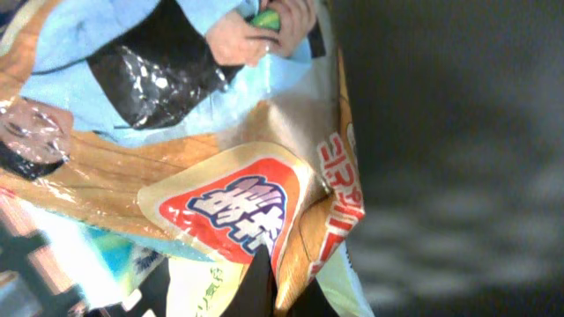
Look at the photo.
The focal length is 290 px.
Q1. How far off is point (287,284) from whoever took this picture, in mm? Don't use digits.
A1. Sixty-seven millimetres

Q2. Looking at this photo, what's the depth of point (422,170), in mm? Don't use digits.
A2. One hundred fifty millimetres

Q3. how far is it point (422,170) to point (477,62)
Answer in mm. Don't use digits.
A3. Fifty-seven millimetres

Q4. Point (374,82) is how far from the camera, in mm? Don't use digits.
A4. One hundred forty-two millimetres

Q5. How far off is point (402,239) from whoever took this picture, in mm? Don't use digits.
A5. One hundred sixty-three millimetres

